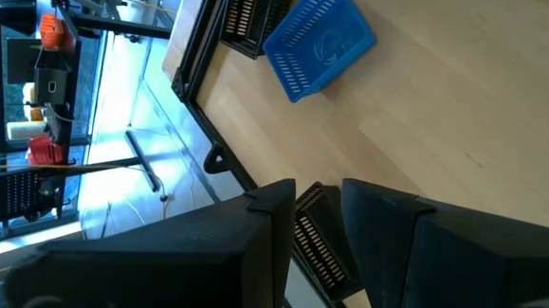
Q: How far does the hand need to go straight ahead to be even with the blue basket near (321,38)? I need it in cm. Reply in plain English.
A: The approach-axis offset between the TCP and the blue basket near (321,38) is 41.7 cm.
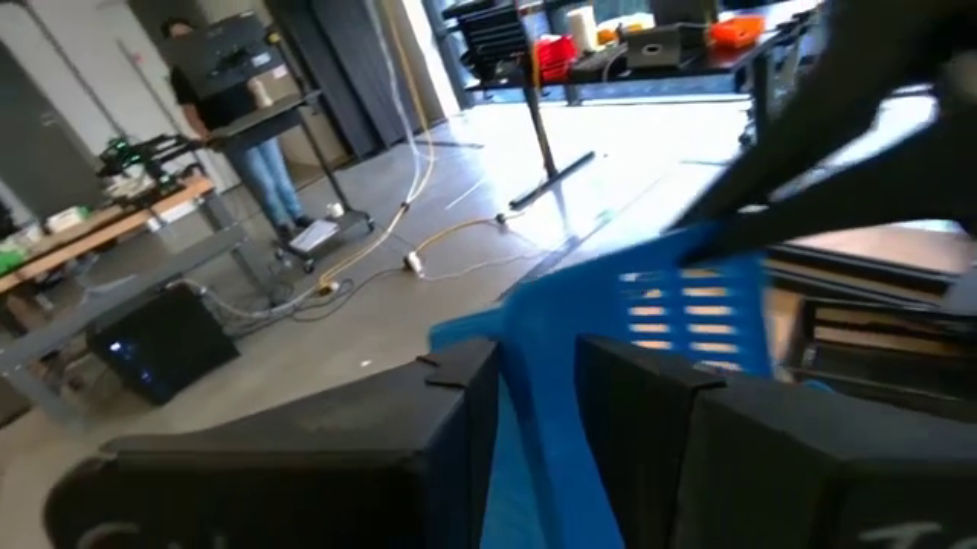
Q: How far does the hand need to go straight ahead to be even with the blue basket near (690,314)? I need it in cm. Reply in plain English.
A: The approach-axis offset between the TCP and the blue basket near (690,314) is 4.7 cm.
